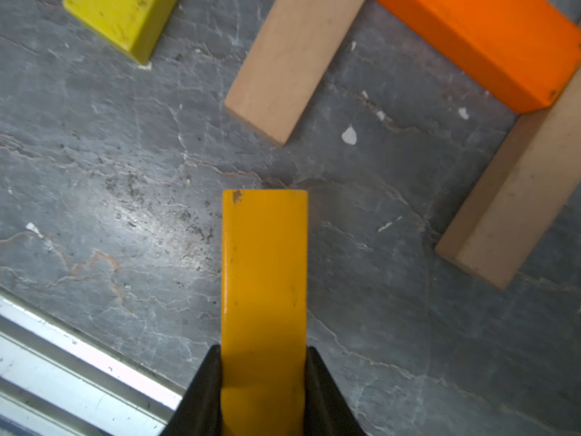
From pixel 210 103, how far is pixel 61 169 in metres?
0.075

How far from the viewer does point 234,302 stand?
7.6 cm

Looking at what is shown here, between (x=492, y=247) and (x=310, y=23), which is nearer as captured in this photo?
(x=310, y=23)

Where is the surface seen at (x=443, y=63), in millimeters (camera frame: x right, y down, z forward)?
(69, -66, 120)

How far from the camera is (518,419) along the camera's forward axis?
15.5cm

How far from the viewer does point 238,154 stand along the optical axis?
11.3cm

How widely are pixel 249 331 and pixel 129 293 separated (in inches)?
3.09

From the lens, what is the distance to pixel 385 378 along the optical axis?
0.140 m

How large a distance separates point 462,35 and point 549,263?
119 mm

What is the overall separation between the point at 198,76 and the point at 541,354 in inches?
8.91

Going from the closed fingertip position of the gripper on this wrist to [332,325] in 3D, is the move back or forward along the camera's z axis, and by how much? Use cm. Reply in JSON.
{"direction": "forward", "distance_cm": 3.7}

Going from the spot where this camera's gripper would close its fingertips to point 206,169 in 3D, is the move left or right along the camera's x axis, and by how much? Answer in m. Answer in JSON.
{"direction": "left", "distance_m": 0.031}

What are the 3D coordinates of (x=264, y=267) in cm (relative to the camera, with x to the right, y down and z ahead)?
(-0.9, 1.5, 7.6)

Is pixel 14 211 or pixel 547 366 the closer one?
pixel 14 211

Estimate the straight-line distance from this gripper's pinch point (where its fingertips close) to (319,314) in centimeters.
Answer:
4.2

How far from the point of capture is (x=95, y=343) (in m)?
0.116

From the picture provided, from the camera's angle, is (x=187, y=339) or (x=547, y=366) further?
(x=547, y=366)

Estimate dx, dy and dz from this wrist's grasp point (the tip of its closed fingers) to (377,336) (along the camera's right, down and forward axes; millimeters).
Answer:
(55, 8, 41)

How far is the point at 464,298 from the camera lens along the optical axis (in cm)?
13.9

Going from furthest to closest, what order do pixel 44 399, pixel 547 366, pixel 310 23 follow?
pixel 547 366 → pixel 44 399 → pixel 310 23

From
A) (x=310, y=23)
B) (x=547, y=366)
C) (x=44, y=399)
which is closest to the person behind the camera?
(x=310, y=23)

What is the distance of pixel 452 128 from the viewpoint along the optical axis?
0.125 metres

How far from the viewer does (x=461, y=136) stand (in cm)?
12.7

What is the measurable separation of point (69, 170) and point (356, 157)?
13.5cm

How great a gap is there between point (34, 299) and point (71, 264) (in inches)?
1.04

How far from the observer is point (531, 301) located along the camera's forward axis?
0.145m

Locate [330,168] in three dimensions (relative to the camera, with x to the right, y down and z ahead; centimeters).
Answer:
(1.8, -2.2, 12.0)
